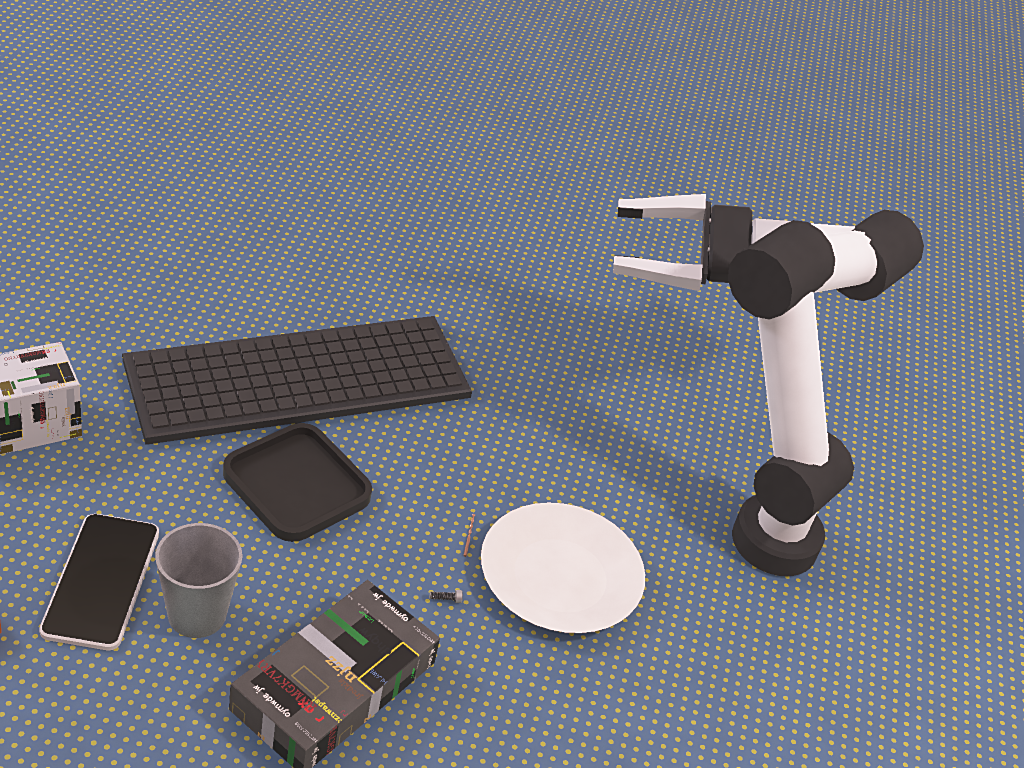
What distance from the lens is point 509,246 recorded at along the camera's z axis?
181.5 cm

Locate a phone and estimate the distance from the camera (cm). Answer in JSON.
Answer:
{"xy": [100, 582], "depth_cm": 131.9}

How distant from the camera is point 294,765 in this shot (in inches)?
47.94

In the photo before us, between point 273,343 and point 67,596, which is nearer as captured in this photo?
point 67,596

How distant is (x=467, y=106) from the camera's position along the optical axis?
2.04m

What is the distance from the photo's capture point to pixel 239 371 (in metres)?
1.54

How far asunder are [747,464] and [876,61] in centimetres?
103.9

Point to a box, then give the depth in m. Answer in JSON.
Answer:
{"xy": [333, 675], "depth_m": 1.249}

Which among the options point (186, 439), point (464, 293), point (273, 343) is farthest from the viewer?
point (464, 293)

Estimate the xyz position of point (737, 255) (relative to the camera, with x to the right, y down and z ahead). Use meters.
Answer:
(0.209, -0.119, 1.327)

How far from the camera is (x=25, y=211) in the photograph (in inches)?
67.06

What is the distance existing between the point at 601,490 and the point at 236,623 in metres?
0.42

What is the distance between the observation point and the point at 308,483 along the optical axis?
1.46 metres

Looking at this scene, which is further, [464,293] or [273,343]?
[464,293]

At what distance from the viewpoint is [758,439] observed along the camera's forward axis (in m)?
1.63

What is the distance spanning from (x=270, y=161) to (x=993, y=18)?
1.41 m

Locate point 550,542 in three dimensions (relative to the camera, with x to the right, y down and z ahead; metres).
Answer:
(0.039, 0.161, 1.454)

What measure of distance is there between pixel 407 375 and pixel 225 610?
1.276 feet

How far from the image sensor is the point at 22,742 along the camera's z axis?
1.20 metres
